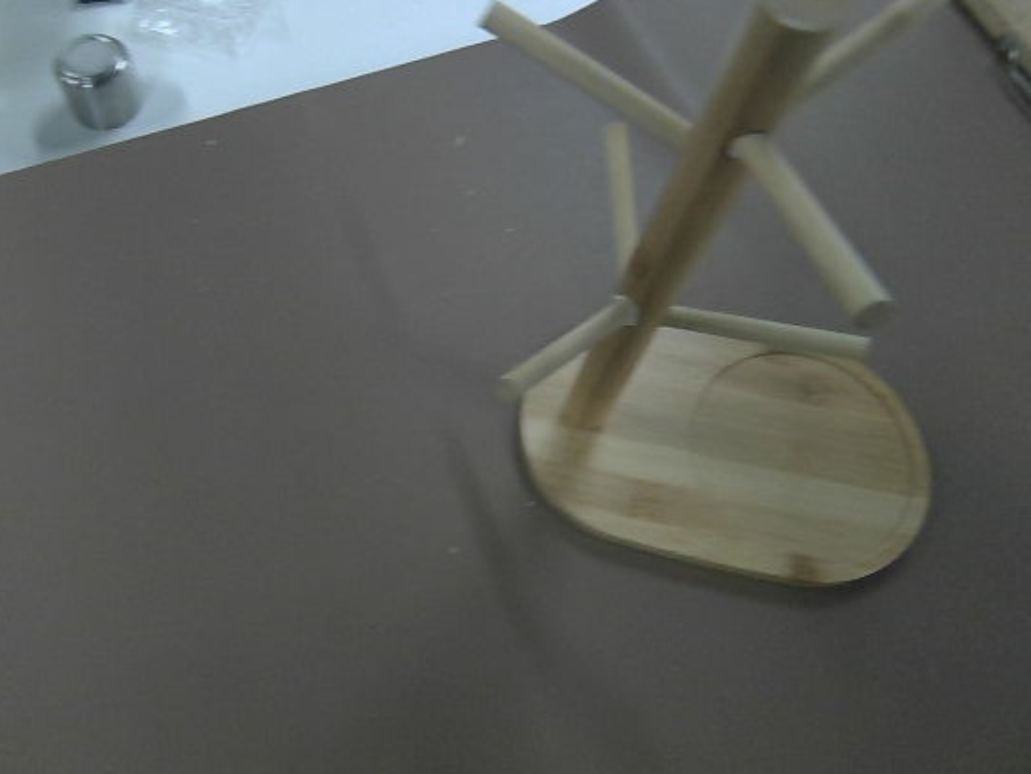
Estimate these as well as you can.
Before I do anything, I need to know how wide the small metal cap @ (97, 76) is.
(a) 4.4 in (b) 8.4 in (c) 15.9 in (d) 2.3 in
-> d
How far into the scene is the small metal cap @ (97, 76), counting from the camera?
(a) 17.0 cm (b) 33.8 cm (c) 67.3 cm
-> c
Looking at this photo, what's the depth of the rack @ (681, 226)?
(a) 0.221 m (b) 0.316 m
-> b
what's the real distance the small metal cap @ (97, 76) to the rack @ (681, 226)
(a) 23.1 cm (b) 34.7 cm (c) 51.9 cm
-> c
